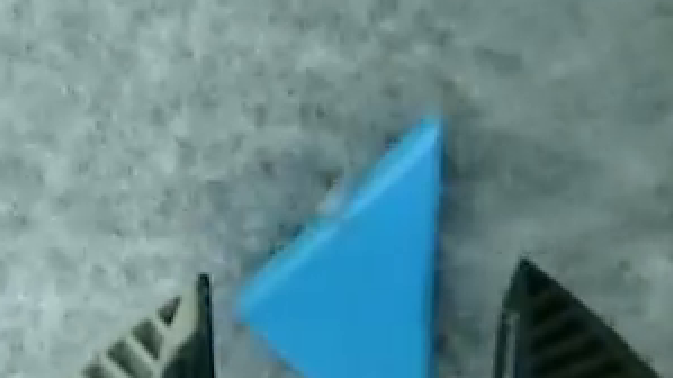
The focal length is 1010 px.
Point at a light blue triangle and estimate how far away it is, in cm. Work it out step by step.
Location: (363, 295)
Edges: (245, 290), (436, 299)
Span in pixels = sqrt((436 - 245)^2 + (299 - 290)^2) = 191 px
Physical span ≈ 2.4 cm
Distance from the camera = focal length * physical span / span in pixels = 1010 * 2.4 / 191 = 12.7 cm
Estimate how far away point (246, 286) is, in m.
0.132
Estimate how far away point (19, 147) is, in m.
0.129
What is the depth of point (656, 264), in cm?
13.6
